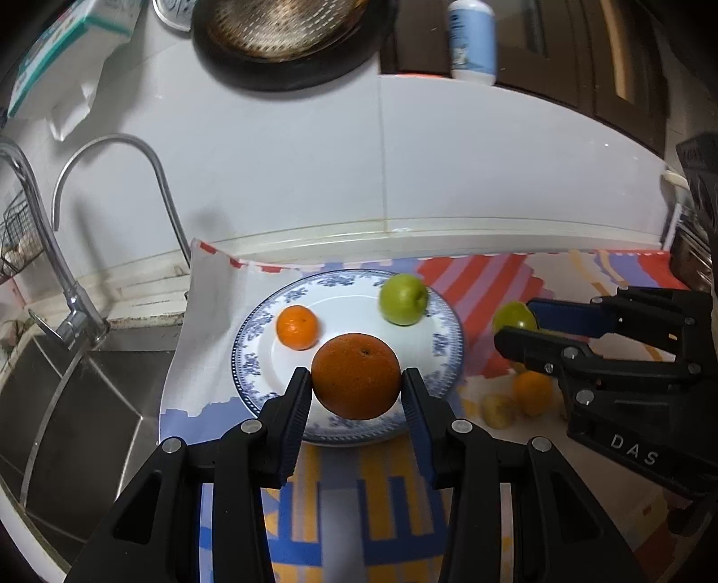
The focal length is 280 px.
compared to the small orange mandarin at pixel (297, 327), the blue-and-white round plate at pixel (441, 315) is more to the right in this shot.
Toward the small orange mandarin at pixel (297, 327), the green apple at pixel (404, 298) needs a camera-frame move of 0.095 metres left, 0.025 metres down and 0.011 metres back.
